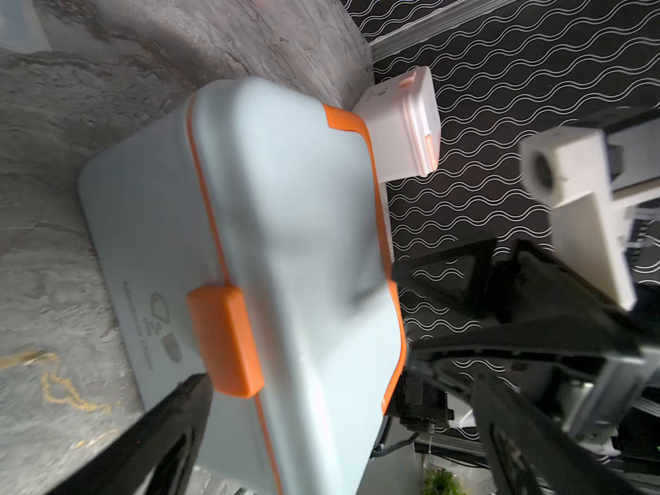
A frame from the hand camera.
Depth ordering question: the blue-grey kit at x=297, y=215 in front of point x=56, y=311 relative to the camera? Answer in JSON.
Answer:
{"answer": true}
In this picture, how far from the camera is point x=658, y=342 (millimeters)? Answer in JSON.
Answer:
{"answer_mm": 113}
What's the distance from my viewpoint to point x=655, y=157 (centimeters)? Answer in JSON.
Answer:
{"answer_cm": 11.8}
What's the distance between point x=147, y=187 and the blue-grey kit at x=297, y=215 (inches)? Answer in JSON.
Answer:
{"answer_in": 3.2}
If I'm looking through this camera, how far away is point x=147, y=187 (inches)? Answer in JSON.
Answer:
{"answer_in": 5.9}
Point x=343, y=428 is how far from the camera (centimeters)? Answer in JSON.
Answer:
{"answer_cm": 15.5}
